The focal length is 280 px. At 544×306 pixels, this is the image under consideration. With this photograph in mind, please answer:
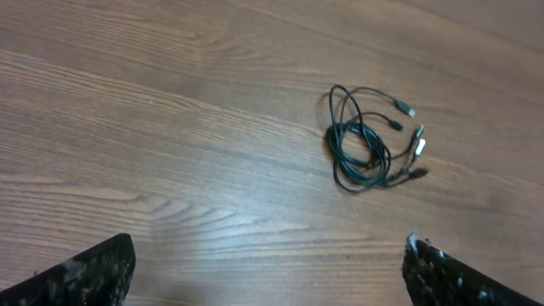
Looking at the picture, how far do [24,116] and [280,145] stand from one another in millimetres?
360

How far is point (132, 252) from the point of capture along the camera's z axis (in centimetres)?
9.4

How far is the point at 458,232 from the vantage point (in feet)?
1.598

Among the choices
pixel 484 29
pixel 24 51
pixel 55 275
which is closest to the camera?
pixel 55 275

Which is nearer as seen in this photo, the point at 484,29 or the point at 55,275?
the point at 55,275

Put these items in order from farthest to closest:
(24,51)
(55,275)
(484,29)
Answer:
1. (484,29)
2. (24,51)
3. (55,275)

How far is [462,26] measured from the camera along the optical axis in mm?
663

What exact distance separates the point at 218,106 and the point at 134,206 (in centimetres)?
19.2

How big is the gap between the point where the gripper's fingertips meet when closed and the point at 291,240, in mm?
331

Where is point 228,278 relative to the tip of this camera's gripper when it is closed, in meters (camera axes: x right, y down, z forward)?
(-0.060, 0.136, 0.280)

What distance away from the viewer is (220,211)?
1.305 ft

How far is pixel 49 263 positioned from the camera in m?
0.330

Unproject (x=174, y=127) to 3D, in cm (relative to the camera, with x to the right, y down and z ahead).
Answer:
(-14.8, -3.9, 41.6)

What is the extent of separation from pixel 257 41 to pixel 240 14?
61mm

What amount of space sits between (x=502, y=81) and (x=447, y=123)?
0.229 metres

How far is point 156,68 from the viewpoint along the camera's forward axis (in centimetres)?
43.7

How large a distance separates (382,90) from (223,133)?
324 millimetres

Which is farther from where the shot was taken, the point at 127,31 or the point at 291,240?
the point at 127,31

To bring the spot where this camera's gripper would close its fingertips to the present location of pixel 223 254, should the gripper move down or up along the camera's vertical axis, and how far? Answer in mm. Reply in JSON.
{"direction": "down", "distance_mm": 106}

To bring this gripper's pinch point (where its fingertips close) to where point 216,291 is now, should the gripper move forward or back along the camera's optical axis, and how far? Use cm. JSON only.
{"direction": "forward", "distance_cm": 27.2}

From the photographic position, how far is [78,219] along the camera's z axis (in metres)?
0.352

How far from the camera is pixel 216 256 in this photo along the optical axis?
14.93 inches

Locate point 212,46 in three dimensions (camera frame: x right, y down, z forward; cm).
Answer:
(-10.3, -18.5, 47.4)

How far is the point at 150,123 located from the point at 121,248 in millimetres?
357

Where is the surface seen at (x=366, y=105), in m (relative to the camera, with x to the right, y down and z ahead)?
(0.177, -0.090, 0.518)

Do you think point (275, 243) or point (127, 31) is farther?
point (127, 31)

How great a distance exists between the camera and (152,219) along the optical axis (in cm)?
37.3
